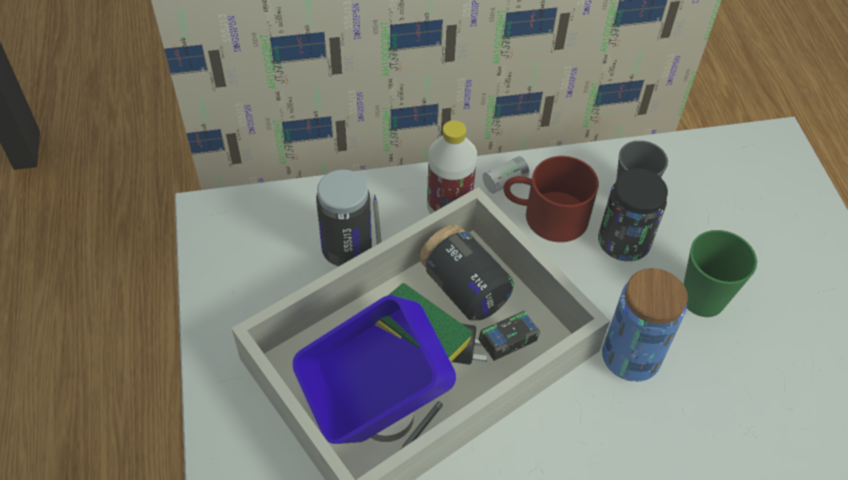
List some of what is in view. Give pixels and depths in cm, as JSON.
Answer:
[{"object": "jar", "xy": [343, 216], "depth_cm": 118.8}]

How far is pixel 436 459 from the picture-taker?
110.4cm

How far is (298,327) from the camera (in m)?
1.205

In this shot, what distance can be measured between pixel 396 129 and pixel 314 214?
0.507 meters

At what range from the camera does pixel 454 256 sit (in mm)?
1201

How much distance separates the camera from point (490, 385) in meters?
1.177

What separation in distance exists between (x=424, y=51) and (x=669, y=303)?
2.480 feet

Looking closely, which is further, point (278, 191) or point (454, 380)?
point (278, 191)

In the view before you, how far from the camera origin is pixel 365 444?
112.7 cm

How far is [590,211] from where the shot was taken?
128.9 cm

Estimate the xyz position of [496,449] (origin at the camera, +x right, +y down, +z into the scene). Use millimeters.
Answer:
(87, 251, 1130)

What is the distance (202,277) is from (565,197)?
522 millimetres

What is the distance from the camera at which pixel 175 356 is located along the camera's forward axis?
1.956m

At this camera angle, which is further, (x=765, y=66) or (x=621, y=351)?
(x=765, y=66)

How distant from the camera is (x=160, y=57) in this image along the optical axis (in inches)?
97.79

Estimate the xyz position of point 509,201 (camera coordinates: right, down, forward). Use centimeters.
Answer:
(12.3, -5.5, 135.7)

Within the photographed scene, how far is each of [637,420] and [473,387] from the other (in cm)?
20.5

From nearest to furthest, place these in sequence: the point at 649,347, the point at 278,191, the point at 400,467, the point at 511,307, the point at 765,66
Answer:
the point at 400,467 < the point at 649,347 < the point at 511,307 < the point at 278,191 < the point at 765,66
